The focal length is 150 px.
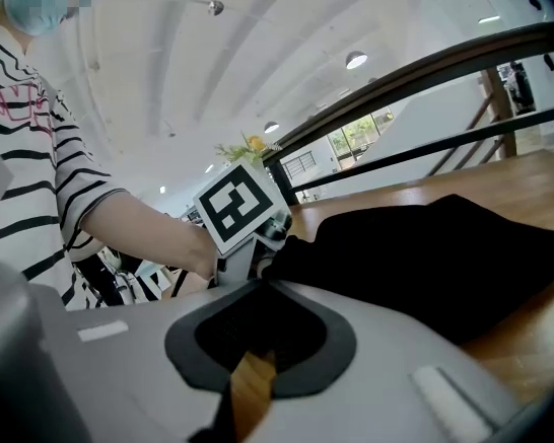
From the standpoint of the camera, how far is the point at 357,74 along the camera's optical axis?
10.872 ft

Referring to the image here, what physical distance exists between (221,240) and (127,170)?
5203 mm

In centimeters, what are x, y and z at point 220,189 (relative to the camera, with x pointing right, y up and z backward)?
(-5.1, 2.9, -13.0)

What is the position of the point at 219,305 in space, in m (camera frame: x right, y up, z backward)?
(-0.030, -0.046, -0.075)

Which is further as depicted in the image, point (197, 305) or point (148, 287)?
point (148, 287)

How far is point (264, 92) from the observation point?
3556 mm

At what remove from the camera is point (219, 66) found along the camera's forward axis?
220.0 centimetres

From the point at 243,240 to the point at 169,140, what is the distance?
4748 mm

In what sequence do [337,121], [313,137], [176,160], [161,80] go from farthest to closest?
1. [176,160]
2. [161,80]
3. [313,137]
4. [337,121]

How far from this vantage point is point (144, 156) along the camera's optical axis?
3085mm

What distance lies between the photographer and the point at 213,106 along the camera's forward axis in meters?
3.296

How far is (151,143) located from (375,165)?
4.743 m

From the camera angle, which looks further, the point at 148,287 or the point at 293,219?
the point at 148,287

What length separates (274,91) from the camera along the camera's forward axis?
3.627 m

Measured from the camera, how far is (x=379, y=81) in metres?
0.288

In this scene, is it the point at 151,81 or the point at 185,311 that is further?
the point at 151,81

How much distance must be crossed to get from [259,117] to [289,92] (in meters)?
1.261

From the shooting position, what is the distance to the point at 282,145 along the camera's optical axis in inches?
24.23

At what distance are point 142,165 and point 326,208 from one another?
499.1 centimetres

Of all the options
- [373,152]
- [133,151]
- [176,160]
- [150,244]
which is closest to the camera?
[150,244]

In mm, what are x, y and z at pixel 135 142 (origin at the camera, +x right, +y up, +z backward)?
(-3541, 1908, -2639)

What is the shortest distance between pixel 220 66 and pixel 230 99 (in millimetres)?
1147

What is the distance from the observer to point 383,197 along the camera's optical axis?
35.5 centimetres
